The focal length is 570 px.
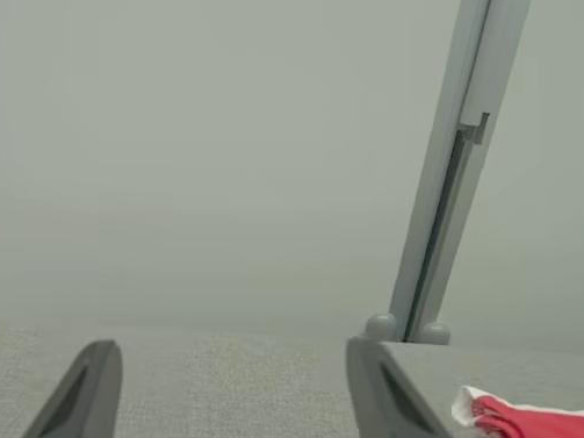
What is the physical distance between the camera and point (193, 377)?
0.353m

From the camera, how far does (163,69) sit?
0.647 meters

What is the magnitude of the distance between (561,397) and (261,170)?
0.417 metres

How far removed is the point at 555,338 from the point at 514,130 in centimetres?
29.2

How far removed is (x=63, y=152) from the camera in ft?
2.178

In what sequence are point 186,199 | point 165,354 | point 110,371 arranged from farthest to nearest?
1. point 186,199
2. point 165,354
3. point 110,371

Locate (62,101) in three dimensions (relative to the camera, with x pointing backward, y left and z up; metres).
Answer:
(-0.647, 0.257, 0.130)

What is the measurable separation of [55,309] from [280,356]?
441mm

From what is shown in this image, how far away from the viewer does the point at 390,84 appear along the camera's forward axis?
2.200 feet

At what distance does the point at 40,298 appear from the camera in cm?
71.9

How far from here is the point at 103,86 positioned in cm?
64.7

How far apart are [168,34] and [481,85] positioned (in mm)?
342

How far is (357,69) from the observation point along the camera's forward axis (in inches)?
26.11

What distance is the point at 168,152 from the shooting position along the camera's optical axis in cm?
67.5

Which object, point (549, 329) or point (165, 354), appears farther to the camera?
point (549, 329)

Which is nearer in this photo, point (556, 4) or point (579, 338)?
point (556, 4)

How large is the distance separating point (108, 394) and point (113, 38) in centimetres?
60.8

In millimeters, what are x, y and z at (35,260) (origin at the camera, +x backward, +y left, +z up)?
(-703, 325, -52)

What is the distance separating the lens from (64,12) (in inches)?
24.43

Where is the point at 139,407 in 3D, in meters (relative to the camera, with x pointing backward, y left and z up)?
(-0.313, 0.088, -0.108)

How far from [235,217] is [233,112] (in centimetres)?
12.3

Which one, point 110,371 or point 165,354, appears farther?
point 165,354

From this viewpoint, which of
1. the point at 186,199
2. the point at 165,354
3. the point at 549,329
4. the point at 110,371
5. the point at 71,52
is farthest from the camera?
the point at 549,329
